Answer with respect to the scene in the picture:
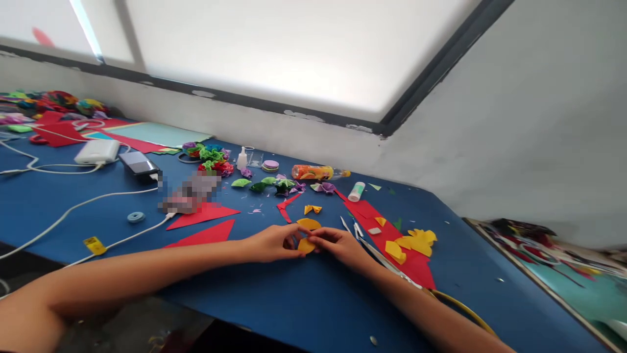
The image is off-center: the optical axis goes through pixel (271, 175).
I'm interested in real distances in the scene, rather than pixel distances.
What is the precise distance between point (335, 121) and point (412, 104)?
0.700 feet

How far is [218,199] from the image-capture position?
390 mm

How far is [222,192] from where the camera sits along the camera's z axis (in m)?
0.413

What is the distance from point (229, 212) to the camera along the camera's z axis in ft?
1.166

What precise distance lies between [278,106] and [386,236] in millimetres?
611

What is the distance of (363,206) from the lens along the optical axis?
454mm

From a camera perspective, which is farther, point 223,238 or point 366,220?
point 366,220

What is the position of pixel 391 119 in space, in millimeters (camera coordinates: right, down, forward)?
(397, -245, 513)

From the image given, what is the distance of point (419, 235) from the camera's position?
1.240 feet

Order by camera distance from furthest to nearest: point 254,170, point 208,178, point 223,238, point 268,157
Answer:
point 268,157
point 254,170
point 208,178
point 223,238

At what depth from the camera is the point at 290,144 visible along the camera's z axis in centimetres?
65.1

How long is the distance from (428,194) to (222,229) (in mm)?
763

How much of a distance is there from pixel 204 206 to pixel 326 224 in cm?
29.5

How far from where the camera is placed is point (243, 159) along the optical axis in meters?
0.481

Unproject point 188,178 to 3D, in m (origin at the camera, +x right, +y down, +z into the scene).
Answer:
(-0.234, 0.010, 0.441)

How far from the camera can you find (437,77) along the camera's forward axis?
0.414m

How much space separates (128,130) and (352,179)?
3.079ft

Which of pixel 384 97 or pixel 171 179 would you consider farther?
pixel 384 97

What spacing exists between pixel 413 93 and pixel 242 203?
634 millimetres

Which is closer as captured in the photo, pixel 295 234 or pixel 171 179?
pixel 295 234

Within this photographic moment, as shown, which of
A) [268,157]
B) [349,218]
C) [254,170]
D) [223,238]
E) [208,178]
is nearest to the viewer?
[223,238]

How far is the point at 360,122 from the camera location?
0.540 metres

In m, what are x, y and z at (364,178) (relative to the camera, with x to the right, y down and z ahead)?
(0.375, 0.014, 0.621)
